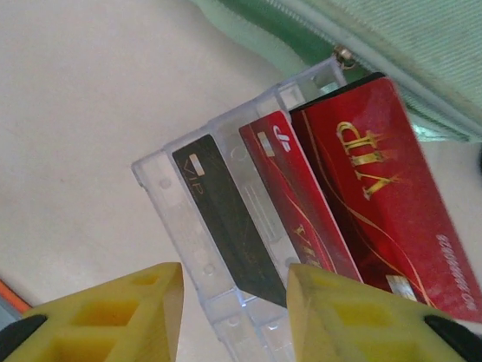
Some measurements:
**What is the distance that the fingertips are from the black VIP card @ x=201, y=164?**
7.8 cm

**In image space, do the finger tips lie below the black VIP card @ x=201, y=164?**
yes

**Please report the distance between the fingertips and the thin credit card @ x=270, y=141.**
6.0 cm

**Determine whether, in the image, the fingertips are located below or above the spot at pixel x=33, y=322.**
above

